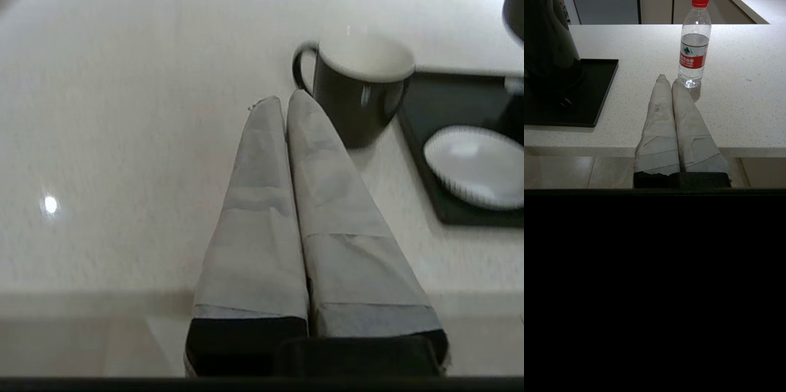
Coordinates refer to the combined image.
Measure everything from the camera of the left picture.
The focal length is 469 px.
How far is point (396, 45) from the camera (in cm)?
45.7
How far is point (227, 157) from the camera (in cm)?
46.3
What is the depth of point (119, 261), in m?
0.364
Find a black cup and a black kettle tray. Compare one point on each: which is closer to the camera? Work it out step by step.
Black cup: pixel (358, 87), depth ≈ 41.1 cm
Black kettle tray: pixel (457, 104), depth ≈ 54.0 cm
Compare the depths: 41.1 < 54.0
Closer to the camera: black cup
